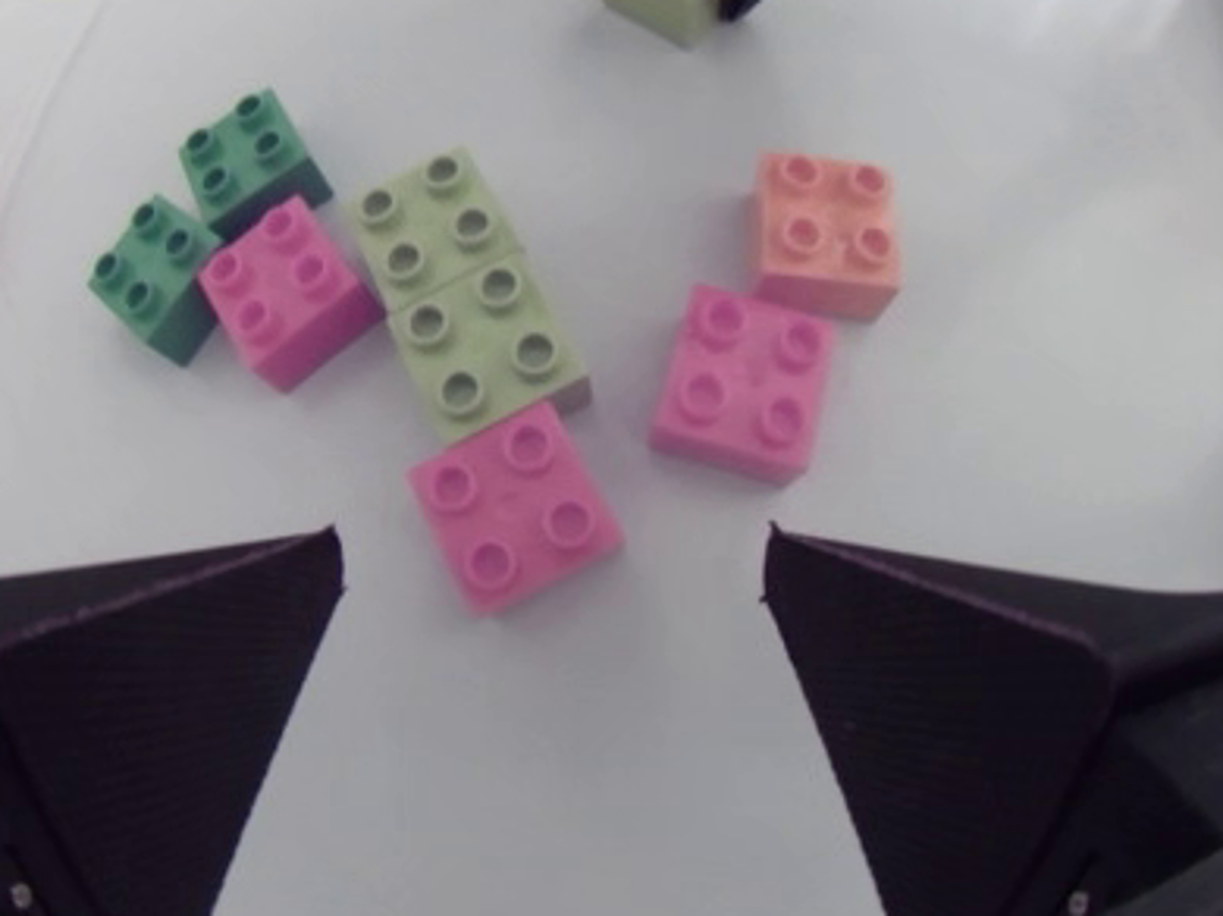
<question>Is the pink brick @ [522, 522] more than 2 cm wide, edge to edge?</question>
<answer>yes</answer>
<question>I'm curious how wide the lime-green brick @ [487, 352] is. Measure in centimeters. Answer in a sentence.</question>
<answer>The lime-green brick @ [487, 352] is roughly 2.9 cm across.</answer>
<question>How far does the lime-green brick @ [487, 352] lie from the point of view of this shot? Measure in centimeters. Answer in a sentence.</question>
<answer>Judging by eye, the lime-green brick @ [487, 352] is 13.9 cm from the camera.</answer>
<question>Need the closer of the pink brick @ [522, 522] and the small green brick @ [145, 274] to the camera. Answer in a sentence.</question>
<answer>Out of the pink brick @ [522, 522] and the small green brick @ [145, 274], closest to the camera is the pink brick.</answer>
